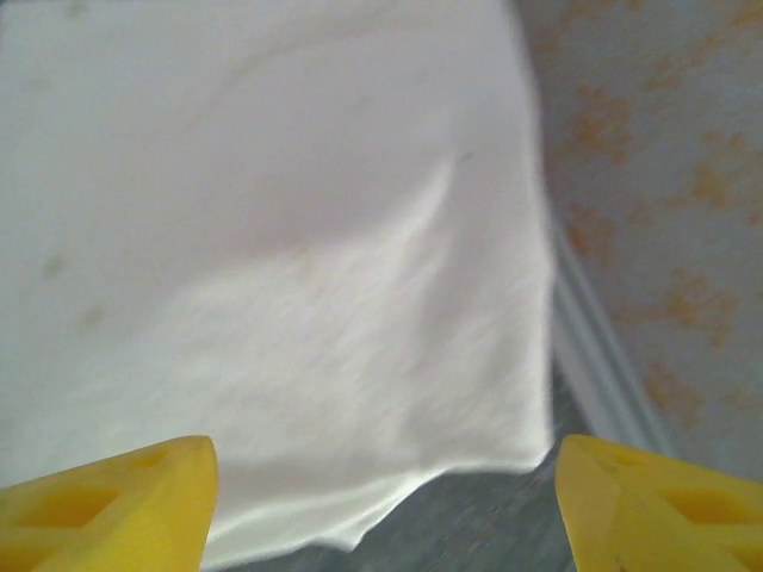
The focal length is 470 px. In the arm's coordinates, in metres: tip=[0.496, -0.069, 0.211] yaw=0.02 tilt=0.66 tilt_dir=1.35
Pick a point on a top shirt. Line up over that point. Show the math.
Top shirt: pixel (299, 274)
Spot straight below the gripper: (338, 407)
Gap right in the picture ≈ -0.019 m
Gap up in the picture ≈ 0.057 m
Picture right, in the arm's axes = (cos(yaw), sin(yaw)) = (cos(0.02), sin(0.02)) = (1.000, 0.020)
Picture up, in the arm's axes = (-sin(yaw), cos(yaw)) = (-0.020, 1.000)
Move = gap right * picture right + gap up * picture up = -0.019 * (1.000, 0.020) + 0.057 * (-0.020, 1.000) = (-0.020, 0.057) m
Target = tip + move = (0.496, -0.069) + (-0.020, 0.057) = (0.476, -0.012) m
Distance to move = sqrt((-0.020)^2 + 0.057^2) = 0.060 m
Lined up already (within 0.02 m)? 0.060 >= 0.02, so no
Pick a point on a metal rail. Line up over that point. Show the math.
Metal rail: pixel (596, 359)
Spot straight below the gripper: (338, 407)
Gap right in the picture ≈ 0.200 m
Gap up in the picture ≈ 0.023 m
Picture right, in the arm's axes = (cos(yaw), sin(yaw)) = (cos(0.02), sin(0.02)) = (1.000, 0.020)
Picture up, in the arm's axes = (-sin(yaw), cos(yaw)) = (-0.020, 1.000)
Move = gap right * picture right + gap up * picture up = 0.200 * (1.000, 0.020) + 0.023 * (-0.020, 1.000) = (0.200, 0.027) m
Target = tip + move = (0.496, -0.069) + (0.200, 0.027) = (0.696, -0.042) m
Distance to move = sqrt(0.200^2 + 0.027^2) = 0.202 m
Lined up already (within 0.02 m)? 0.202 >= 0.02, so no
